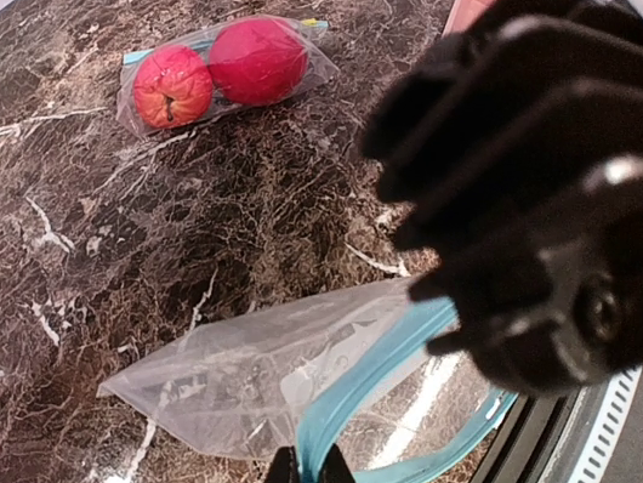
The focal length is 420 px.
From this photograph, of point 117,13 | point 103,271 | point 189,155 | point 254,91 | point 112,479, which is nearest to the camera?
point 112,479

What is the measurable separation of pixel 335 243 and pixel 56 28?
39.0 cm

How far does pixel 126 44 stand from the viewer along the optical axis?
357mm

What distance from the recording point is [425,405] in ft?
0.909

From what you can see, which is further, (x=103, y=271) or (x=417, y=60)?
(x=417, y=60)

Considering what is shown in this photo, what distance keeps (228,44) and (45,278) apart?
0.730 feet

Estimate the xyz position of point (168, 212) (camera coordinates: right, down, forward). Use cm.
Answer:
(-11.6, -2.2, 30.0)

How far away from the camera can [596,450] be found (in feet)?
0.902

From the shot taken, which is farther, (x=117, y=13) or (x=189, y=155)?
(x=117, y=13)

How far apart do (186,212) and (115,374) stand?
129 mm

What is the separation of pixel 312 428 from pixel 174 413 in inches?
7.88

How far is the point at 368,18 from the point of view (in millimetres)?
414

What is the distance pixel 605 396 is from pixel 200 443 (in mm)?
336

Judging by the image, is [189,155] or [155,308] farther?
[189,155]

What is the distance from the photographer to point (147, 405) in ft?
0.813

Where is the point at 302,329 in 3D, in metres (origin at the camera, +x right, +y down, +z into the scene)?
(-0.012, 0.059, 0.277)

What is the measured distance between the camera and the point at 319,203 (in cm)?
32.1

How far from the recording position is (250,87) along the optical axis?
11.50 inches

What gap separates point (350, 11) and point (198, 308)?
35.2cm

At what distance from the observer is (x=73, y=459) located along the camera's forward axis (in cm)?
22.4

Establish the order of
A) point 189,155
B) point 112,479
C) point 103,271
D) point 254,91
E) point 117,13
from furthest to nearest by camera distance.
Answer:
point 117,13 > point 189,155 > point 254,91 > point 103,271 > point 112,479

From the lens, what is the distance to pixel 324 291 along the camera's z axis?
0.968 feet

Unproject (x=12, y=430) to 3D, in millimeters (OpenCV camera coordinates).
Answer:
(-221, 138, 221)
